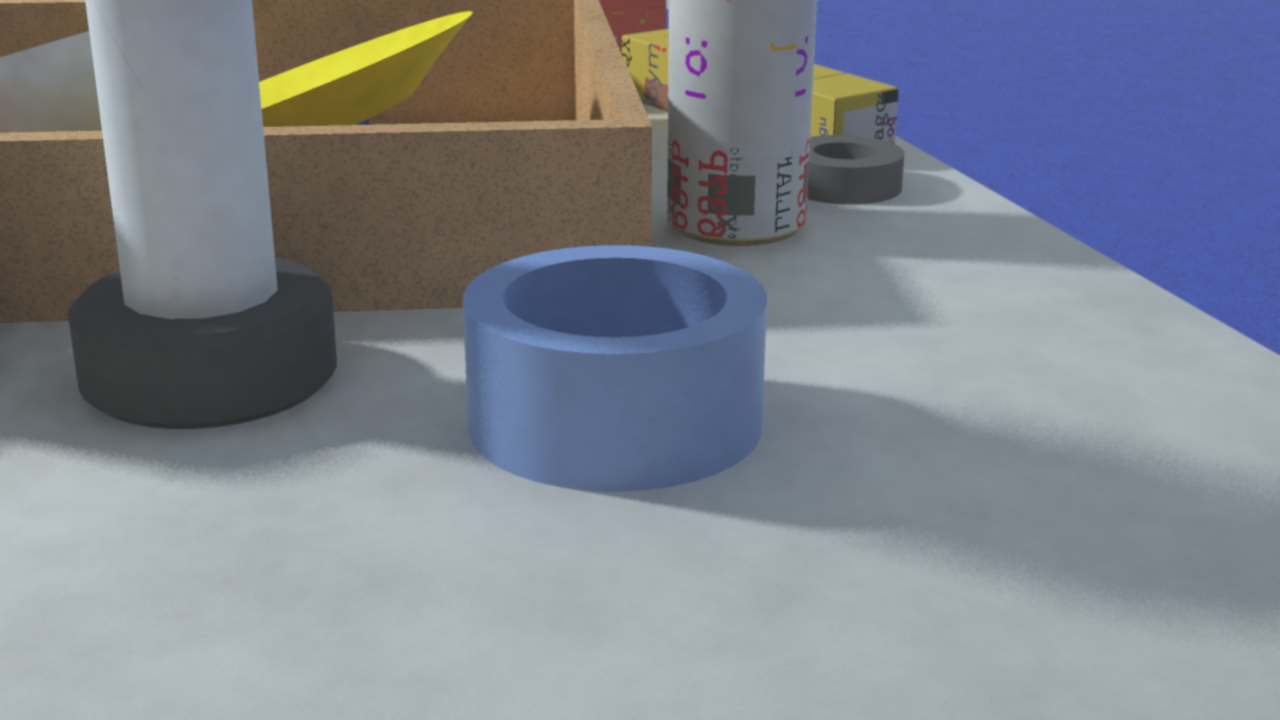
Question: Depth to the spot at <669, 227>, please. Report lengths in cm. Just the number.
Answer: 76.8

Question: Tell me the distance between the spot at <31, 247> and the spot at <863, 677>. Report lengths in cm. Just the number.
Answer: 39.1

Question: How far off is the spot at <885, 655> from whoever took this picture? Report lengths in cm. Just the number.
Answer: 43.5

